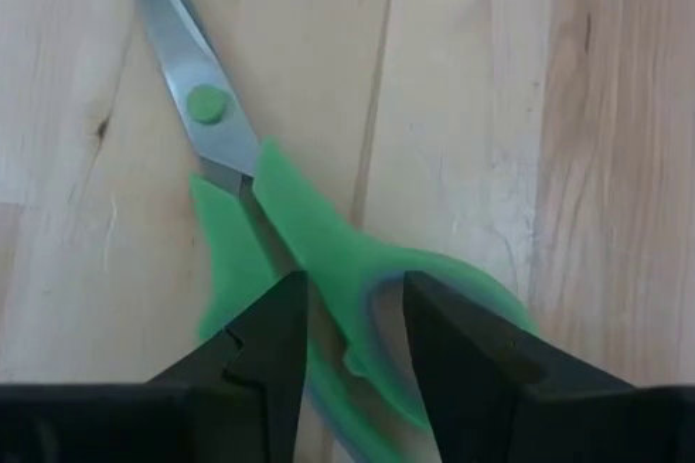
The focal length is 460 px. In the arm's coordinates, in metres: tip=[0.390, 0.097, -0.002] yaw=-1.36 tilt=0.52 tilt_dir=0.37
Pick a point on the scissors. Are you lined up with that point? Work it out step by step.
Scissors: pixel (351, 264)
Spot straight below the gripper: (357, 288)
Error right in the image ≈ -0.002 m
Error up in the image ≈ 0.006 m
Image right, in the arm's axes = (cos(yaw), sin(yaw)) = (cos(-1.36), sin(-1.36)) = (0.209, -0.978)
Image up, in the arm's axes = (-sin(yaw), cos(yaw)) = (0.978, 0.209)
Move = error right × image right + error up × image up = -0.002 × (0.209, -0.978) + 0.006 × (0.978, 0.209) = (0.005, 0.003) m
New position = tip + move = (0.390, 0.097) + (0.005, 0.003) = (0.395, 0.100) m
Length of the move = √(0.005² + 0.003²) = 0.006 m
Lined up (within 0.02 m)? 0.006 < 0.02, so yes
